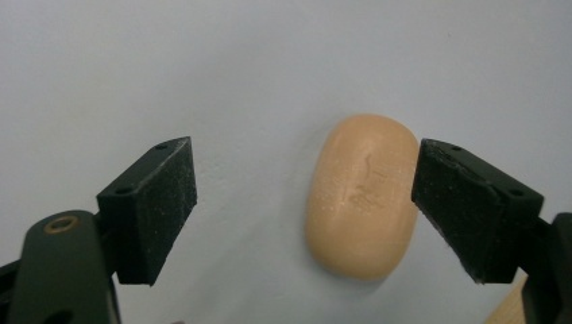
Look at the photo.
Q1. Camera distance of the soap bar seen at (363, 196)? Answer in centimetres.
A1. 15

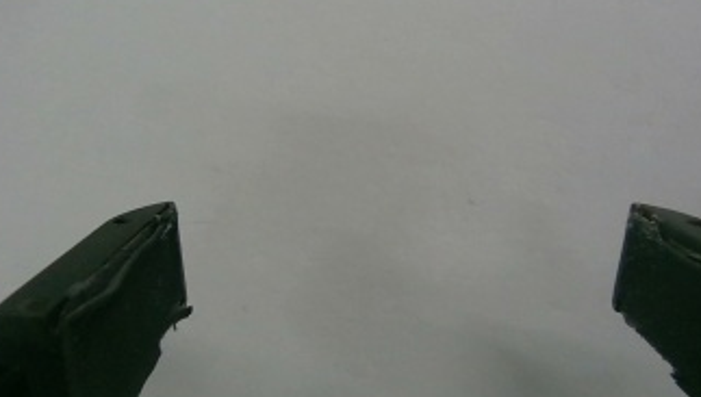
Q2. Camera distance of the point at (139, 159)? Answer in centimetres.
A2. 17

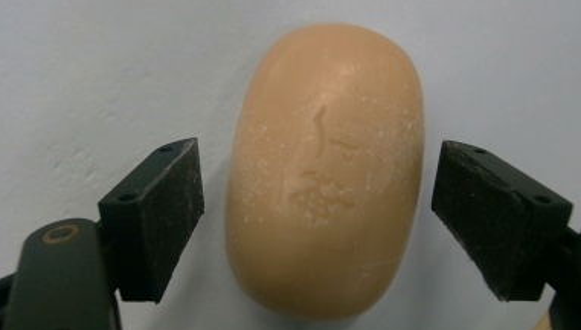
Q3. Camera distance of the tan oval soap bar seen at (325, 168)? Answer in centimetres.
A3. 9

